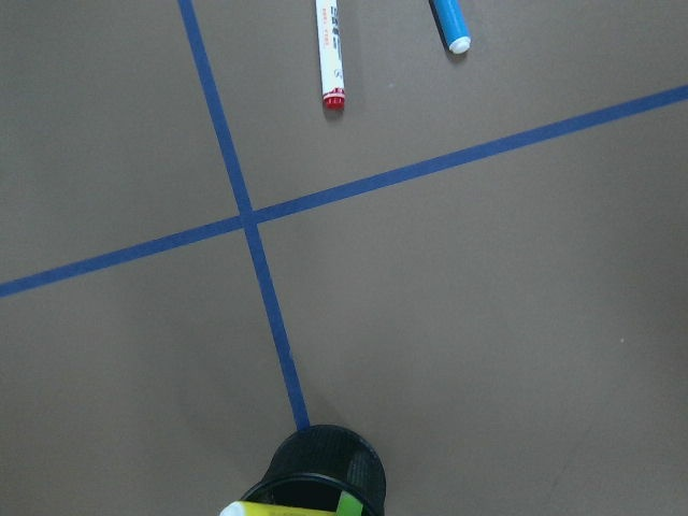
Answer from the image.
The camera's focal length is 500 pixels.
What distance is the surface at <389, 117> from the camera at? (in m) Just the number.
0.355
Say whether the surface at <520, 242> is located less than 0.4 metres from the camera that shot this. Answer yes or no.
Yes.
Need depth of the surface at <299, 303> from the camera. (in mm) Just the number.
354
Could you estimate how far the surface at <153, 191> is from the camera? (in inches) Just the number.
14.4
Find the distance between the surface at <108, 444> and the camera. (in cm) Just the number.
36.0
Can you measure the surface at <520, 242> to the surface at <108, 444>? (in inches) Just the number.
13.0
